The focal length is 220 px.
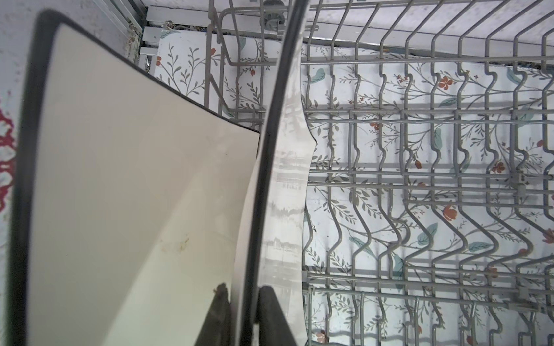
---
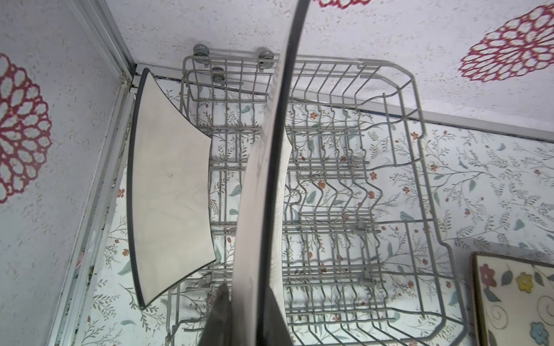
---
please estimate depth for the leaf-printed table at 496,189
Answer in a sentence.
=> The leaf-printed table at 496,189 is at a depth of 56.3 cm.
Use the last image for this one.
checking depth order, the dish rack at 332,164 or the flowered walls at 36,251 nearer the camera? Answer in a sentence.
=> In the comparison between the dish rack at 332,164 and the flowered walls at 36,251, the closer to the camera is the flowered walls.
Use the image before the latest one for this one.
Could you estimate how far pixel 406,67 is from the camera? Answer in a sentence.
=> Pixel 406,67 lies at roughly 29.2 cm from the camera.
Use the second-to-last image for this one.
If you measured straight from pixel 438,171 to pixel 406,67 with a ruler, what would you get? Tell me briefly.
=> Straight-line distance, pixel 438,171 to pixel 406,67: 12.1 cm.
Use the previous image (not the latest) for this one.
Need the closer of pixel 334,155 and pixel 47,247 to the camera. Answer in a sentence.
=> For pixel 334,155 versus pixel 47,247, closer to the camera is pixel 47,247.
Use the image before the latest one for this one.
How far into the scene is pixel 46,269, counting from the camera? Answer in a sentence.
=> Pixel 46,269 sits 5.9 cm from the camera.
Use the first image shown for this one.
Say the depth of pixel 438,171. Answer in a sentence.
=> From the look of it, pixel 438,171 is 28.8 cm from the camera.
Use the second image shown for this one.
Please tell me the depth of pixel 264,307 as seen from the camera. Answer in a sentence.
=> Relative to the camera, pixel 264,307 sits at a depth of 7.2 cm.
